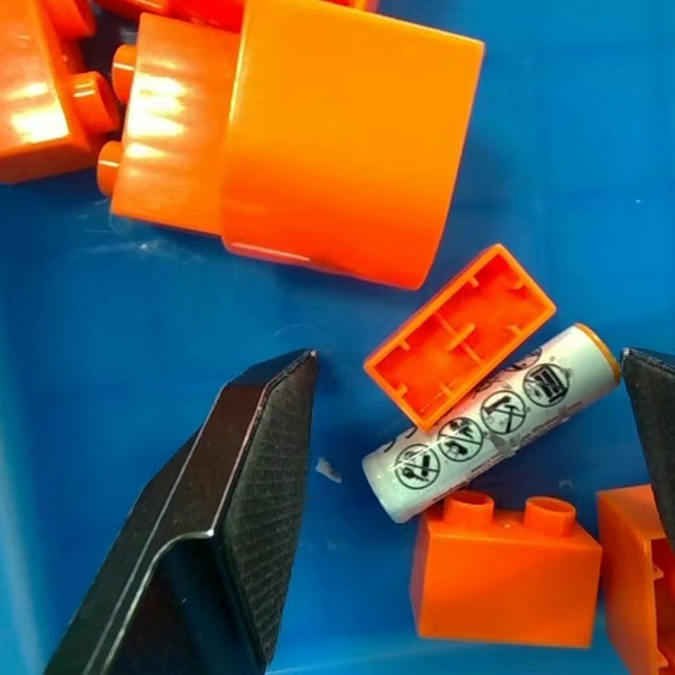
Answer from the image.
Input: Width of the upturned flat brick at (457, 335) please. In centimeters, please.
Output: 1.6
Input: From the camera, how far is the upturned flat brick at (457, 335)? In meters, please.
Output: 0.099
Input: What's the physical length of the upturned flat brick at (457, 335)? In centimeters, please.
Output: 3.2
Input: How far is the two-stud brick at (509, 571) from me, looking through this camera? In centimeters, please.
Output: 9.8
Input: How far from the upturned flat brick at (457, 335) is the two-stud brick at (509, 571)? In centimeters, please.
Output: 4.3
